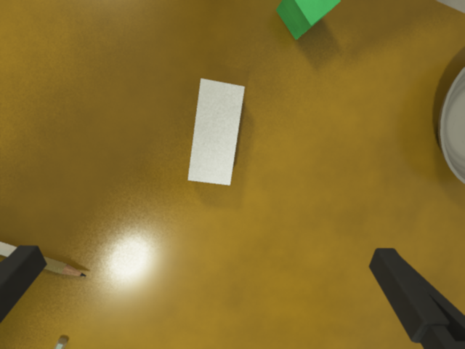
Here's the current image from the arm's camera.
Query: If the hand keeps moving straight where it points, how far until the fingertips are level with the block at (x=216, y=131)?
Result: 13 centimetres.
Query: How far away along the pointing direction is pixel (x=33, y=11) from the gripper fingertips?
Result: 17 centimetres.
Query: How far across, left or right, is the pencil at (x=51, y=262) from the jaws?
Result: Left by 14 centimetres.
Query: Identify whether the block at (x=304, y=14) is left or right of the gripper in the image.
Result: Right.
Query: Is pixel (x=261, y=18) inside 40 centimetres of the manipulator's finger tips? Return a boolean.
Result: True
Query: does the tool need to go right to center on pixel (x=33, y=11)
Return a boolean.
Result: False
